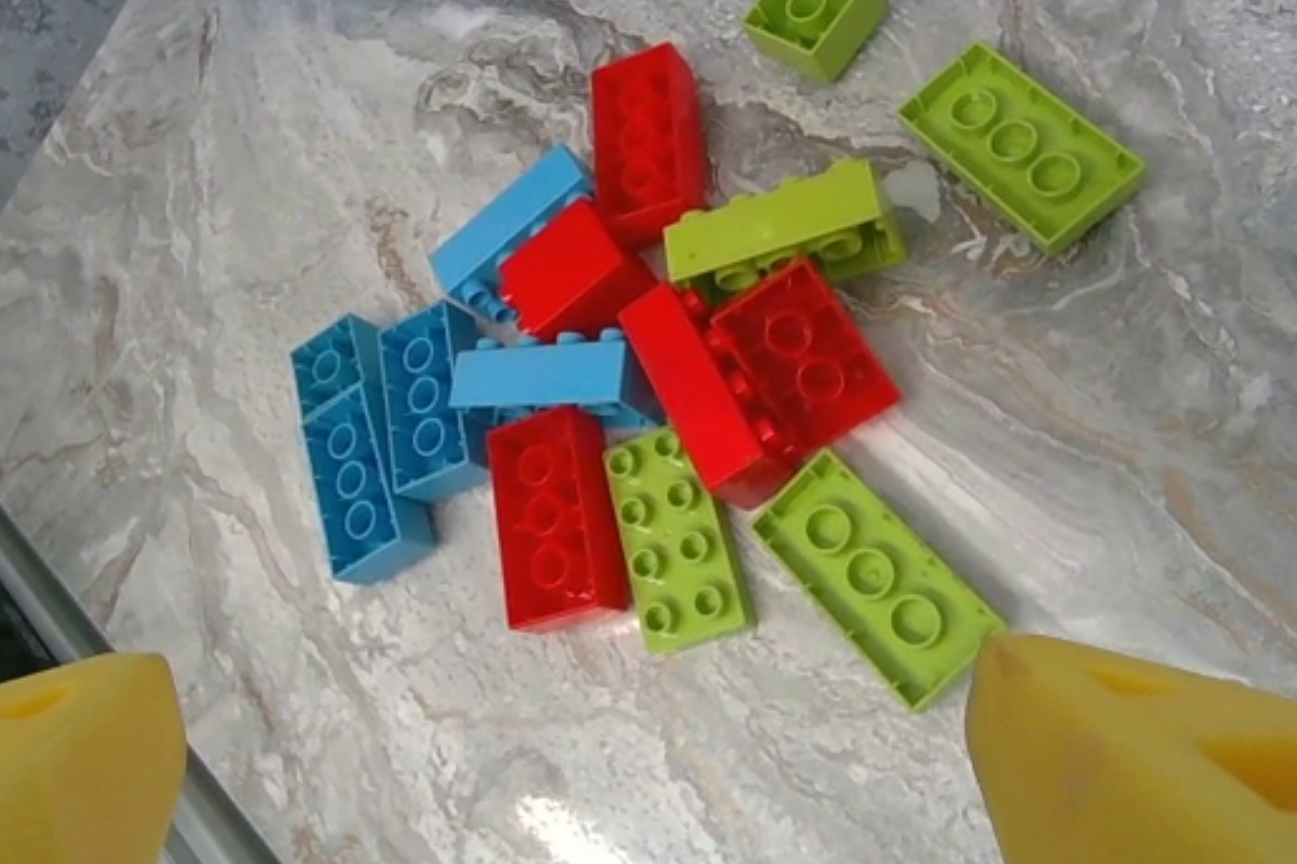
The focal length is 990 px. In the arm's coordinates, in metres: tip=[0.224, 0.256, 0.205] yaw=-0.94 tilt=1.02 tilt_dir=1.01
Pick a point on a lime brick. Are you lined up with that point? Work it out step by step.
Lime brick: at (691, 595)
Spot straight below the gripper: (977, 759)
Error right in the image: about -0.066 m
Error up in the image: about 0.044 m
Image right, in the arm's axes = (cos(yaw), sin(yaw)) = (cos(-0.94), sin(-0.94)) = (0.590, -0.808)
Image up, in the arm's axes = (-sin(yaw), cos(yaw)) = (0.808, 0.590)
Move = error right * image right + error up * image up = -0.066 * (0.590, -0.808) + 0.044 * (0.808, 0.590) = (-0.003, 0.079) m
Goal = tip + move = (0.224, 0.256) + (-0.003, 0.079) = (0.221, 0.335) m
Length of the move = sqrt((-0.003)^2 + 0.079^2) = 0.079 m
Lined up (within 0.02 m)? 0.079 >= 0.02, so no
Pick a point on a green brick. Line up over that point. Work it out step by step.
Green brick: at (1043, 164)
Spot straight below the gripper: (977, 759)
Error right in the image: about 0.049 m
Error up in the image: about 0.147 m
Image right, in the arm's axes = (cos(yaw), sin(yaw)) = (cos(-0.94), sin(-0.94)) = (0.590, -0.808)
Image up, in the arm's axes = (-sin(yaw), cos(yaw)) = (0.808, 0.590)
Move = error right * image right + error up * image up = 0.049 * (0.590, -0.808) + 0.147 * (0.808, 0.590) = (0.148, 0.047) m
Goal = tip + move = (0.224, 0.256) + (0.148, 0.047) = (0.372, 0.303) m
Length of the move = sqrt(0.148^2 + 0.047^2) = 0.155 m
Already lined up (within 0.02 m)? 0.155 >= 0.02, so no
